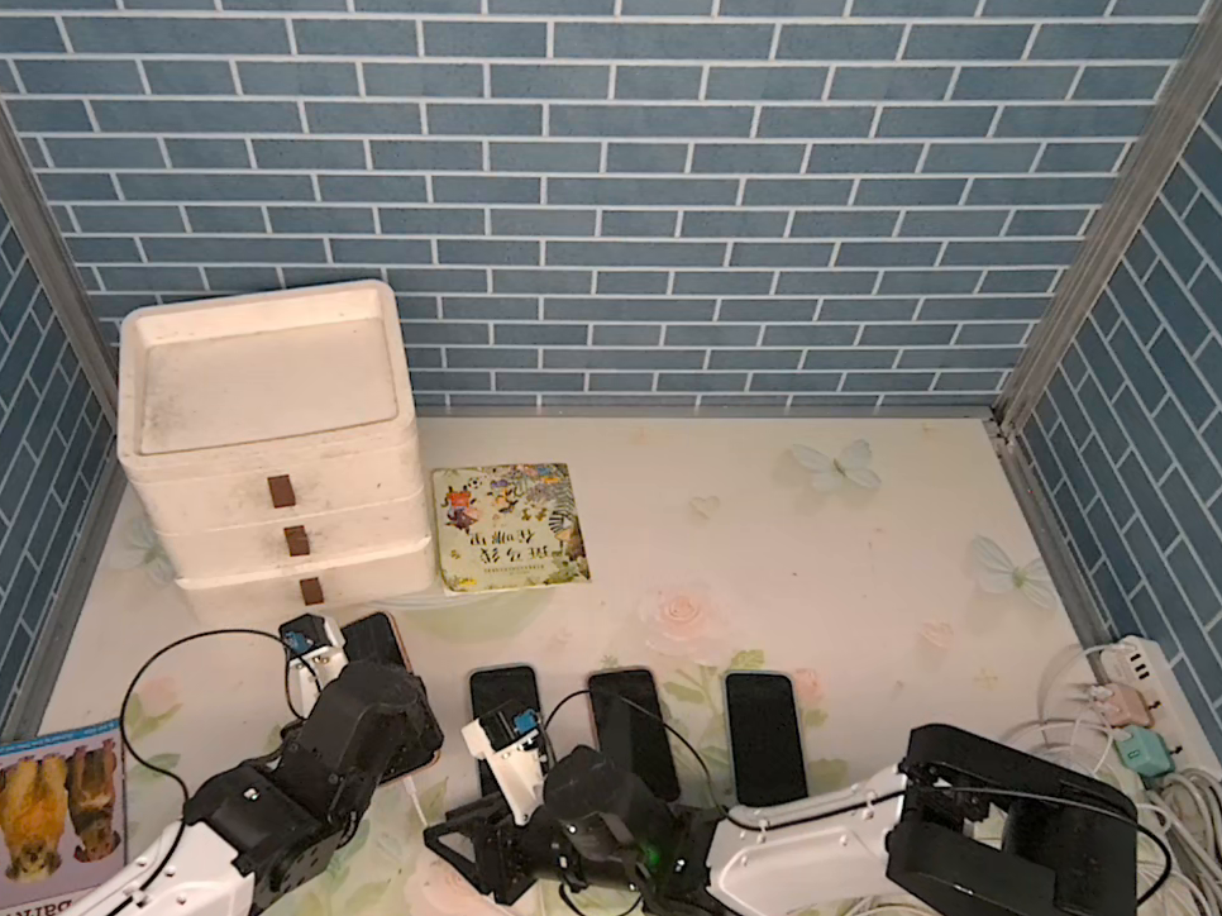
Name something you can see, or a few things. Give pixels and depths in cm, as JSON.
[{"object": "green picture book", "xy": [510, 525], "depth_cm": 111.4}]
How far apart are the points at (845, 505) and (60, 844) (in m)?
0.928
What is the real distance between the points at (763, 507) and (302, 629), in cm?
62.1
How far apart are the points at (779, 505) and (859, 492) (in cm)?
10.4
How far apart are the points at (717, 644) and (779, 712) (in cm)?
10.2
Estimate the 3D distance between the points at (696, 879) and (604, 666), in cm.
36.5
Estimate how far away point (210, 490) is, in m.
0.868
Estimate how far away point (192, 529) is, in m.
0.916
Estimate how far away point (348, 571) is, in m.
0.990
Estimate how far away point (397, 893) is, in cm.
84.6
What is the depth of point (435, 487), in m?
1.140
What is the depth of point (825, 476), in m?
1.179
